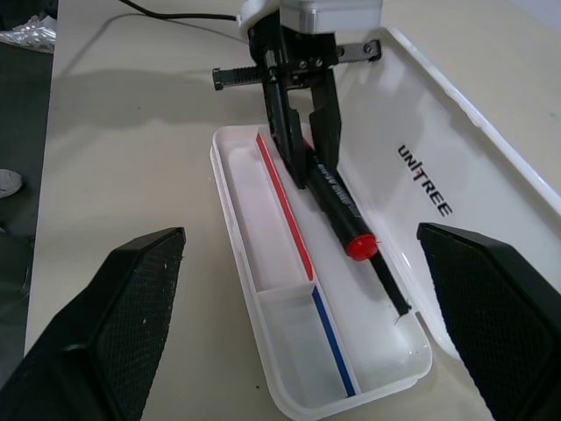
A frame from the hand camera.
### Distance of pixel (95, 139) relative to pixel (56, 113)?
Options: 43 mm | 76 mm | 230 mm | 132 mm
43 mm

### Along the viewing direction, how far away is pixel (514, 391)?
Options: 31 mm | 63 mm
63 mm

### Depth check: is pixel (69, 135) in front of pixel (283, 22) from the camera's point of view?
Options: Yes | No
No

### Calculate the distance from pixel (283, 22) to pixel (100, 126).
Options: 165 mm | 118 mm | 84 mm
165 mm

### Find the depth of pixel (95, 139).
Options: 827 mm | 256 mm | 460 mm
256 mm

